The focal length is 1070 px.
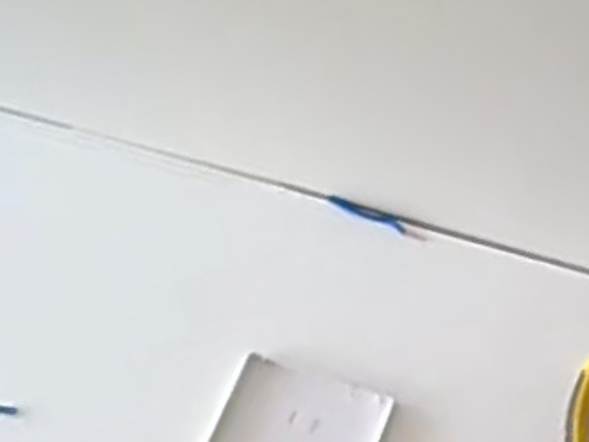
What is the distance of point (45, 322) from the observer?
647mm

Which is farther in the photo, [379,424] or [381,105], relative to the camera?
[381,105]

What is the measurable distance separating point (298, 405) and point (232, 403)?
36 mm

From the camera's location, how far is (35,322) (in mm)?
648

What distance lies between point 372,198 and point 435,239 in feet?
0.165

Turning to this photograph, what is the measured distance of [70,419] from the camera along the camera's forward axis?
611 millimetres

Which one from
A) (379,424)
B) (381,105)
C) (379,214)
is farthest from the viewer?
(381,105)

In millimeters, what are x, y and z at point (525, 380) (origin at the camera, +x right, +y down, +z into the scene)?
(125, 86, 577)

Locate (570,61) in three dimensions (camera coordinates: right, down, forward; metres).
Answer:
(0.182, -0.105, 0.686)

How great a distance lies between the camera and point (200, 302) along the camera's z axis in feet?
2.065

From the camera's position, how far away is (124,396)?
613 millimetres

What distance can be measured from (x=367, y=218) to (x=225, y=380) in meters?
0.121

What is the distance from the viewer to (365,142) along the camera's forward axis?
680 millimetres

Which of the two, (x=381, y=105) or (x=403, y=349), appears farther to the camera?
(x=381, y=105)

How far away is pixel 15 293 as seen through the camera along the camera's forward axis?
26.08 inches

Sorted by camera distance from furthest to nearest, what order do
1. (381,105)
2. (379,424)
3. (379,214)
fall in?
(381,105) → (379,214) → (379,424)

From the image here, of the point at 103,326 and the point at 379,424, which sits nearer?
the point at 379,424

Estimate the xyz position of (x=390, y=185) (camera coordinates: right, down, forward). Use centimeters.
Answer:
(5.9, -2.1, 65.5)

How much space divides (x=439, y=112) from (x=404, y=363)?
0.180 m

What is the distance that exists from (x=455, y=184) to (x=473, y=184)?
0.036ft

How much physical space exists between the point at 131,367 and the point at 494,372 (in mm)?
200

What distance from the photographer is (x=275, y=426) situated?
23.20 inches

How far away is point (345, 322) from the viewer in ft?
1.985
